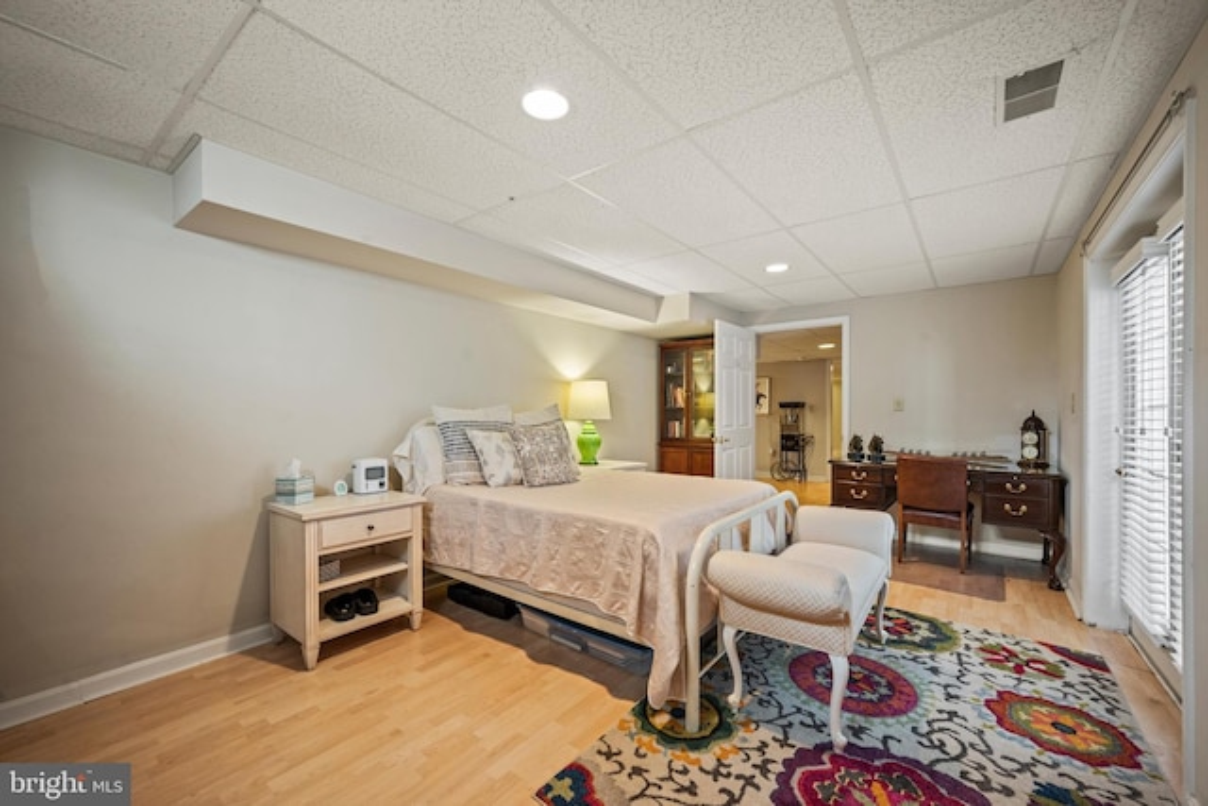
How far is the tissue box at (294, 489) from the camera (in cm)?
256.2
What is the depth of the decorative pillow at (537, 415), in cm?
376.0
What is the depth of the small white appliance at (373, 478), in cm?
286.1
